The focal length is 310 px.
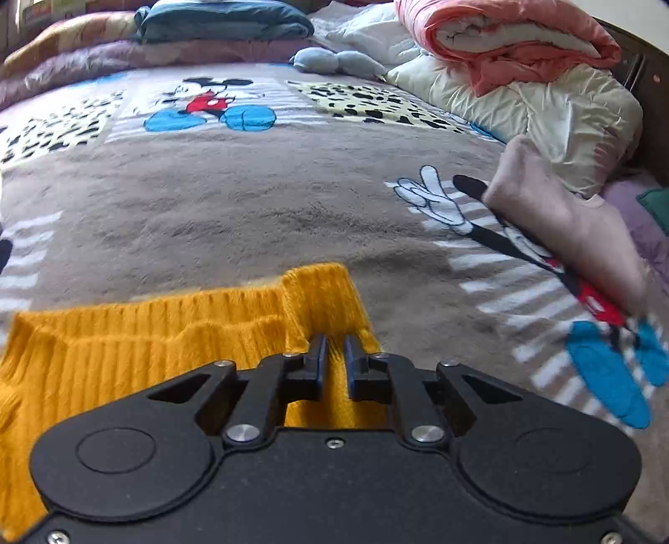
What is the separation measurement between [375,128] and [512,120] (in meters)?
0.34

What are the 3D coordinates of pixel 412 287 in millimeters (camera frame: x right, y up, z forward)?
(50, -12, 204)

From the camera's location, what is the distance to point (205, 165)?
0.26 meters

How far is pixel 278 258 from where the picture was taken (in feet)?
0.65

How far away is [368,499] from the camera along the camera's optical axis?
43 millimetres

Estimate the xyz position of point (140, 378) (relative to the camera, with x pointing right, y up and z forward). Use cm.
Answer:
(-8.8, -4.9, 11.4)

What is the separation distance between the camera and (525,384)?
16.1 centimetres

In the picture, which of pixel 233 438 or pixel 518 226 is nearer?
pixel 233 438

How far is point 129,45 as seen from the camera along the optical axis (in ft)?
1.91

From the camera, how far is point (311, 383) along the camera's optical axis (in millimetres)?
95

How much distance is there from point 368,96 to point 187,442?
0.65 m

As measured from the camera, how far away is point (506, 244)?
26.6cm

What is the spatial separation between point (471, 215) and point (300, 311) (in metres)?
0.22

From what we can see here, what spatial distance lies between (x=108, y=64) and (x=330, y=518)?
41.17 inches

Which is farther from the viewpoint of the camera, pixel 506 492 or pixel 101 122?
pixel 101 122

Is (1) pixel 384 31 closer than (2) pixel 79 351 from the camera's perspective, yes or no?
No

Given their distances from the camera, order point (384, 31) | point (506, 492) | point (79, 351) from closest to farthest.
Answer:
point (506, 492) < point (79, 351) < point (384, 31)

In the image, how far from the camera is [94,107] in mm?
377

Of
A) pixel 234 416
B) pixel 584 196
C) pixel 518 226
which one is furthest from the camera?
pixel 584 196

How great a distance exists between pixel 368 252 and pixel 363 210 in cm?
4.9

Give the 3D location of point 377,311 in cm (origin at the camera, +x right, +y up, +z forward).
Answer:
(2.4, -2.5, 18.5)

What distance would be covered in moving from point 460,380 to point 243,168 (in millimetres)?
256

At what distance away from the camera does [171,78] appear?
0.53 metres
